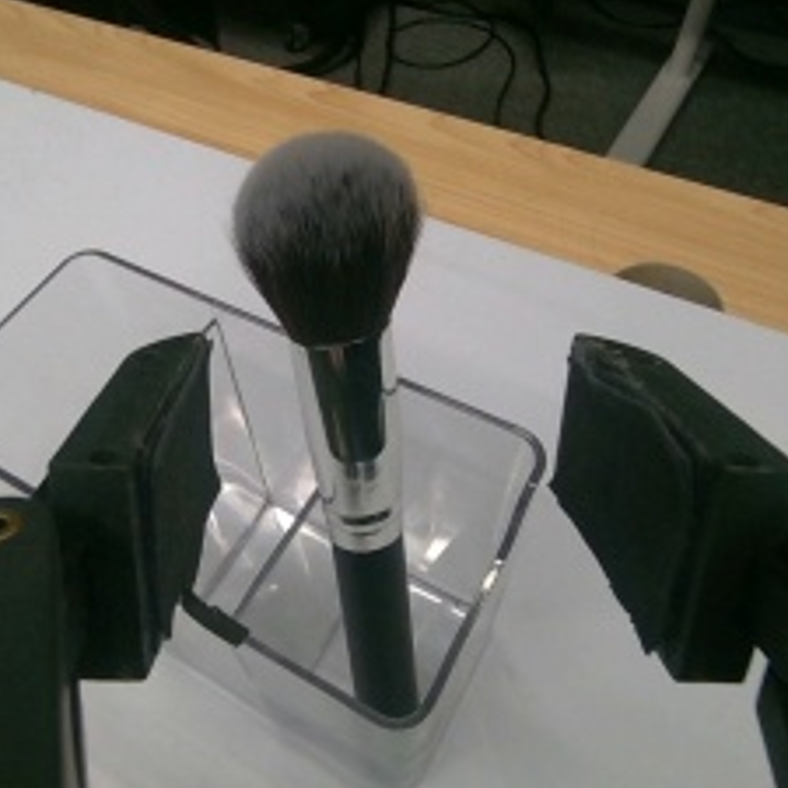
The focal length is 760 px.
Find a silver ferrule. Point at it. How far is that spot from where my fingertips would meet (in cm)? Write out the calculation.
Where the fingertips would meet: at (387, 422), depth ≈ 11.2 cm
Silver ferrule: at (341, 372), depth ≈ 14.5 cm
Ahead = object depth − fingertip depth = 14.5 − 11.2 = 3.3 cm
Right of the fingertips ≈ -0.6 cm
Down from the fingertips ≈ -0.8 cm
Distance = √(ahead² + right² + down²) = √(3.3² + (-0.6)² + (-0.8)²) = 3.4 cm
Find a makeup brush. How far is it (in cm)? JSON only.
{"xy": [327, 215], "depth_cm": 12.8}
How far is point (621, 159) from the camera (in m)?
1.390
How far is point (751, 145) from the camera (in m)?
1.422
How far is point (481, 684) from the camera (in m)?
0.222
